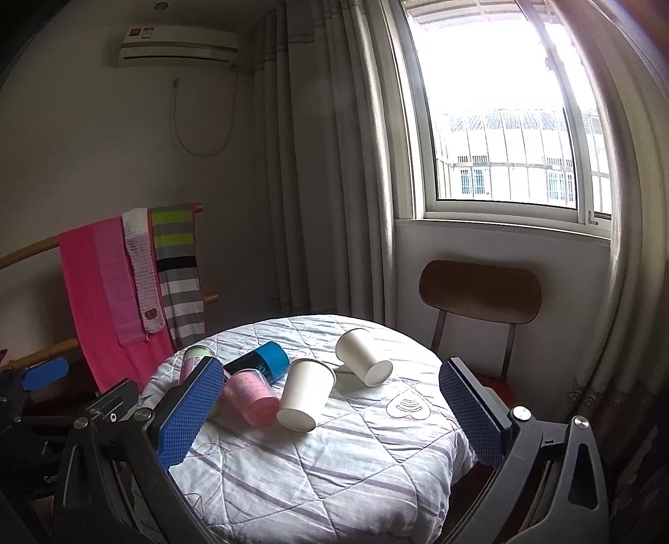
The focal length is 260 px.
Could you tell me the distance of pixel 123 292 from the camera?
0.874m

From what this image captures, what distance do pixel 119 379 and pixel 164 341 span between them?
31.2 centimetres

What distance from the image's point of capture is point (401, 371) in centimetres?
41.6

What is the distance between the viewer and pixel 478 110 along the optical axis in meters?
0.787

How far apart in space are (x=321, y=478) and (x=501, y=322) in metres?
0.817

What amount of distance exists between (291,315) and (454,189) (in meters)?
1.126

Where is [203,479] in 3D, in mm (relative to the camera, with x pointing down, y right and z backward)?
(228, -149, -214)

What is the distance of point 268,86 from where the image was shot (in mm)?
1158

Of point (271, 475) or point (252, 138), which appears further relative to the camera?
point (252, 138)

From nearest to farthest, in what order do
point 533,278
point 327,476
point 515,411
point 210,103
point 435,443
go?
point 515,411 < point 327,476 < point 435,443 < point 533,278 < point 210,103

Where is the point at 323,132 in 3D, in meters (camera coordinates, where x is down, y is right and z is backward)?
(-0.696, -0.027, -1.021)

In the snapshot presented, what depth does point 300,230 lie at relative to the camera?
4.367 feet

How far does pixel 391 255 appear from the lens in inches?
39.06

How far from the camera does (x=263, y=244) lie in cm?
161.6

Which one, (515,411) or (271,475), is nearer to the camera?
(515,411)

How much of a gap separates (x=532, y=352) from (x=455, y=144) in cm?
90.5

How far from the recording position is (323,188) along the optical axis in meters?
1.153
